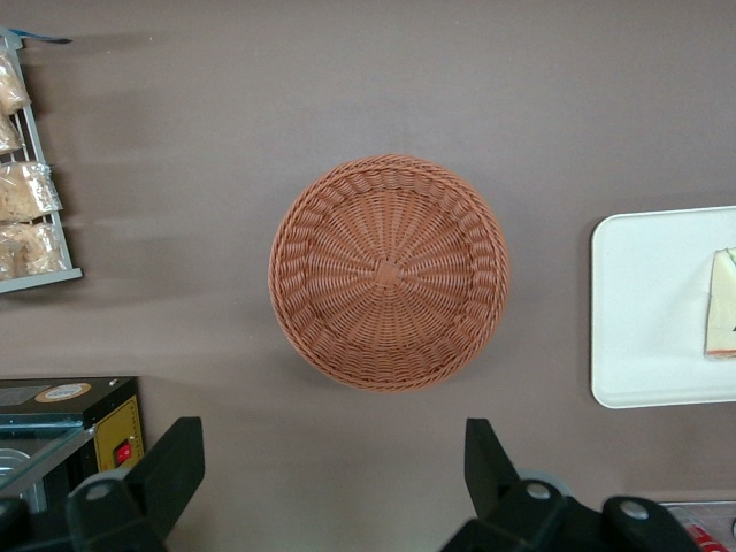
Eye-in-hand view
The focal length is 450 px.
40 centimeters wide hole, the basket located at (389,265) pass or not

yes

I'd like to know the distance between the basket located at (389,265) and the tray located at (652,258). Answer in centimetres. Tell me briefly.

Approximately 34.6 centimeters.

